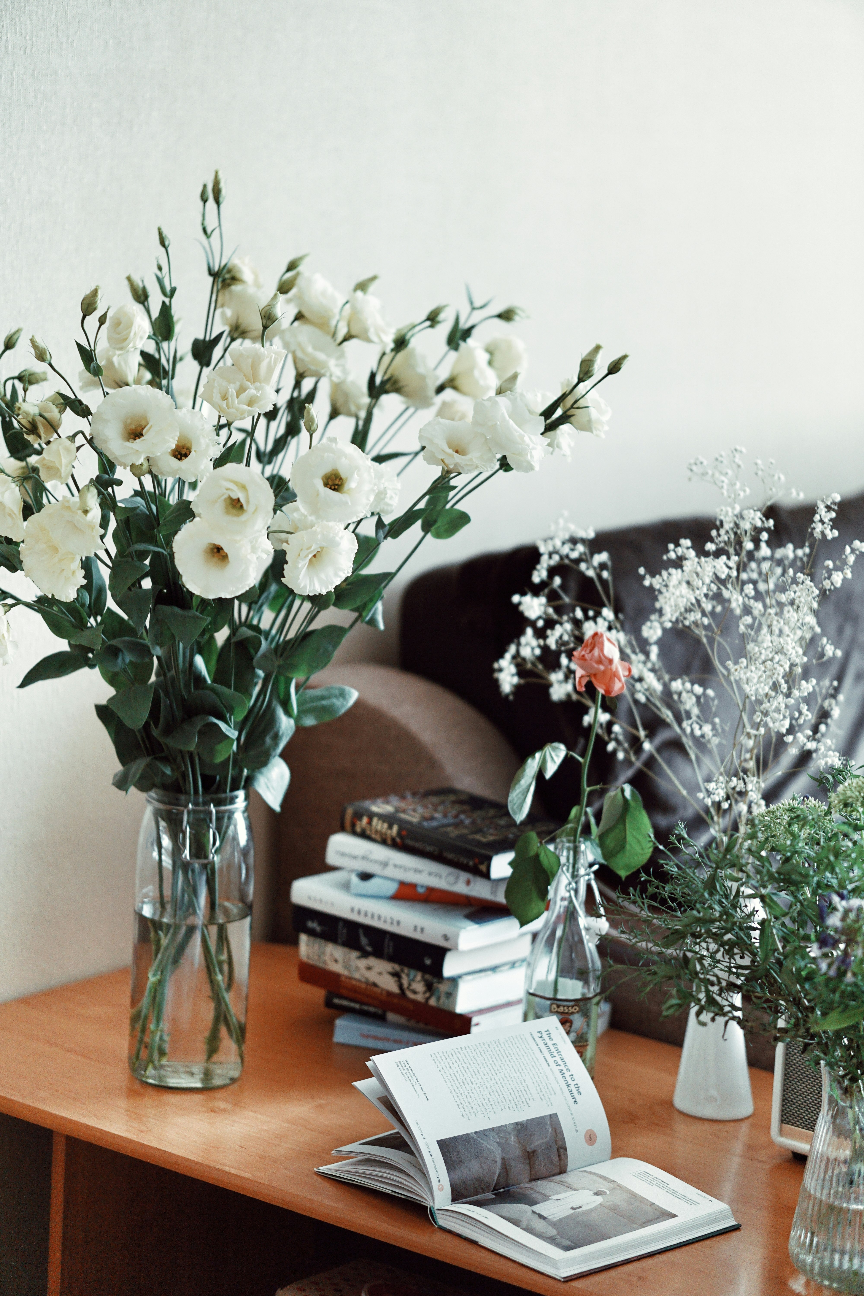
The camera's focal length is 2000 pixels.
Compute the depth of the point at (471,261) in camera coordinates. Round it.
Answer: 209 centimetres.
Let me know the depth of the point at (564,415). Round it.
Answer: 143 centimetres.
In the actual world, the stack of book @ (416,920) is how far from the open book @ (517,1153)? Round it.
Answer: 26 centimetres.
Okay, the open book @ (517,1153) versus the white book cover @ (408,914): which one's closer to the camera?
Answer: The open book.
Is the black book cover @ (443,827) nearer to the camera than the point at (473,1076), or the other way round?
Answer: The point at (473,1076).
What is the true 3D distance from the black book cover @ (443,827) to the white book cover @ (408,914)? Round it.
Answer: 8 centimetres.
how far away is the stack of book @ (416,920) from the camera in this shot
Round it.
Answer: 162 centimetres.
